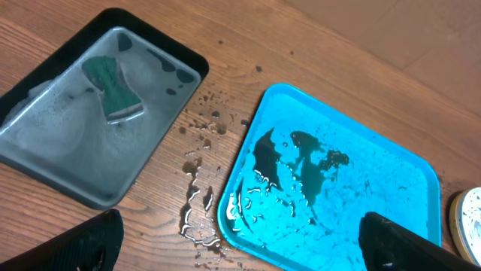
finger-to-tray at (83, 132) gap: 12.8 in
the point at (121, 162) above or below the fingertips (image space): above
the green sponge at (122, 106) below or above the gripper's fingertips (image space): above
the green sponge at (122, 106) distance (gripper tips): 12.0 in
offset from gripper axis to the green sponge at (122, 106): 6.5 in left / 1.6 in down
